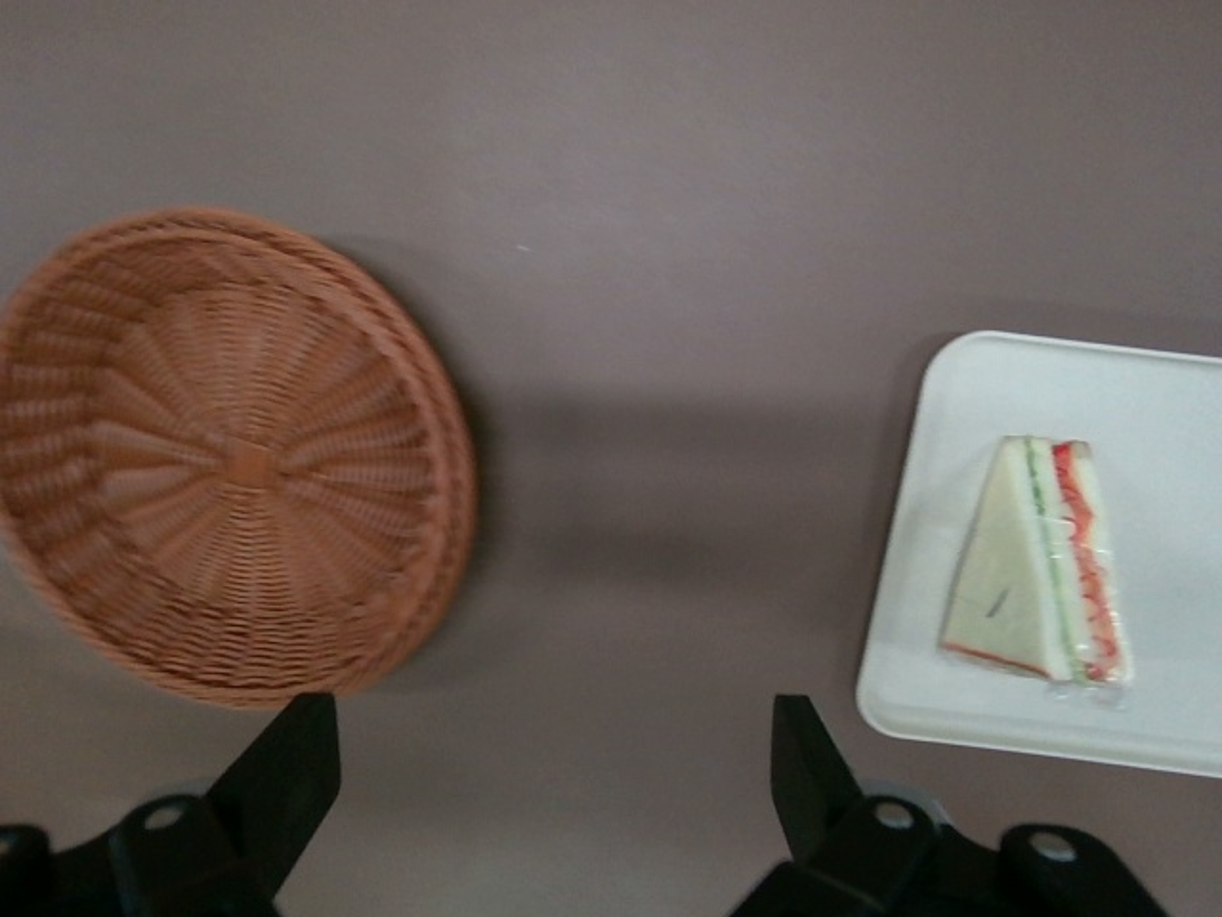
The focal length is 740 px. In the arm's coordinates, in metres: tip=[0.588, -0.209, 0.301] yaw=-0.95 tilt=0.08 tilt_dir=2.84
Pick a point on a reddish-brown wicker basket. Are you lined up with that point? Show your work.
Reddish-brown wicker basket: pixel (230, 459)
Going straight down, the gripper lands at: (623, 448)
Offset right in the image: about -0.248 m
Offset up in the image: about -0.005 m
Image right, in the arm's axes = (cos(yaw), sin(yaw)) = (cos(-0.95), sin(-0.95)) = (0.582, -0.813)
Image up, in the arm's axes = (-sin(yaw), cos(yaw)) = (0.813, 0.582)
Move = offset right * image right + offset up * image up = -0.248 * (0.582, -0.813) + (-0.005) * (0.813, 0.582) = (-0.148, 0.199) m
Goal = tip + move = (0.588, -0.209) + (-0.148, 0.199) = (0.440, -0.010) m
Distance to move = sqrt((-0.148)^2 + 0.199^2) = 0.248 m
Lined up (within 0.02 m)? 0.248 >= 0.02, so no
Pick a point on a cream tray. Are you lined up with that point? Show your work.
Cream tray: pixel (1163, 404)
Going straight down, the gripper lands at: (623, 448)
Offset right in the image: about 0.319 m
Offset up in the image: about 0.029 m
Image right, in the arm's axes = (cos(yaw), sin(yaw)) = (cos(-0.95), sin(-0.95)) = (0.582, -0.813)
Image up, in the arm's axes = (-sin(yaw), cos(yaw)) = (0.813, 0.582)
Move = offset right * image right + offset up * image up = 0.319 * (0.582, -0.813) + 0.029 * (0.813, 0.582) = (0.209, -0.242) m
Goal = tip + move = (0.588, -0.209) + (0.209, -0.242) = (0.797, -0.451) m
Distance to move = sqrt(0.209^2 + (-0.242)^2) = 0.320 m
Lined up (within 0.02 m)? 0.320 >= 0.02, so no
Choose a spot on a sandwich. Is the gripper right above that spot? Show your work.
Sandwich: pixel (1041, 564)
Going straight down, the gripper lands at: (623, 448)
Offset right in the image: about 0.227 m
Offset up in the image: about -0.050 m
Image right, in the arm's axes = (cos(yaw), sin(yaw)) = (cos(-0.95), sin(-0.95)) = (0.582, -0.813)
Image up, in the arm's axes = (-sin(yaw), cos(yaw)) = (0.813, 0.582)
Move = offset right * image right + offset up * image up = 0.227 * (0.582, -0.813) + (-0.050) * (0.813, 0.582) = (0.091, -0.214) m
Goal = tip + move = (0.588, -0.209) + (0.091, -0.214) = (0.679, -0.423) m
Distance to move = sqrt(0.091^2 + (-0.214)^2) = 0.233 m
Lined up (within 0.02 m)? 0.233 >= 0.02, so no
